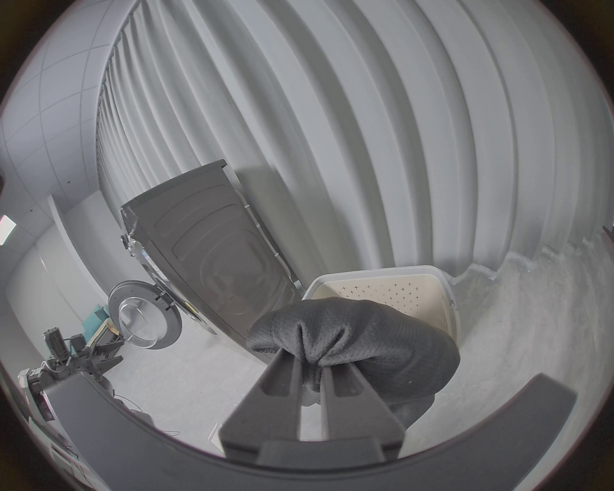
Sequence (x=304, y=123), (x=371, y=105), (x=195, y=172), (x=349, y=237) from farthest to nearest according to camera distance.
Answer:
(x=349, y=237) → (x=304, y=123) → (x=195, y=172) → (x=371, y=105)

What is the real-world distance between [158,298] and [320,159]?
1.02 meters

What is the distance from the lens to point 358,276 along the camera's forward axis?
1.538ft

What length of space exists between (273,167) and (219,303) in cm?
59.6

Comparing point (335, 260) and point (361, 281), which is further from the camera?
point (335, 260)

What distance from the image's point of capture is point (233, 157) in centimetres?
64.1

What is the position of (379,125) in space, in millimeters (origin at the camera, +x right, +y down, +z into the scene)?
(228, -374, 425)

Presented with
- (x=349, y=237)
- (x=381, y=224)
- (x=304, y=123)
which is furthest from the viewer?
(x=349, y=237)

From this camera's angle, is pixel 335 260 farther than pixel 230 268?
Yes

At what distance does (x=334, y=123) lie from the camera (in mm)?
455

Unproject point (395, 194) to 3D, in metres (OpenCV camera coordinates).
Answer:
(0.320, -0.184, 0.547)

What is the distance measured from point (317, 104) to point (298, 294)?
0.82 m

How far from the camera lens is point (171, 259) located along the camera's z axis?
0.38 meters

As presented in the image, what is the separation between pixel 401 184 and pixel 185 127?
1027mm

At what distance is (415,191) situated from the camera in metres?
0.49

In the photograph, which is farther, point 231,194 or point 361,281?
point 231,194

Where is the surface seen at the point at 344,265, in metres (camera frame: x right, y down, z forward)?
(0.194, 0.107, 0.849)

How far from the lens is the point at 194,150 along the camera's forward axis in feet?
2.27

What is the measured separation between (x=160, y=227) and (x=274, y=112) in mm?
556

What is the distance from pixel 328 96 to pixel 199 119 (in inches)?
26.20

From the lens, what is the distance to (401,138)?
1.345 ft

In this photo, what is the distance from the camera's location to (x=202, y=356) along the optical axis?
873 mm

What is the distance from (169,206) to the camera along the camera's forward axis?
38.7 centimetres
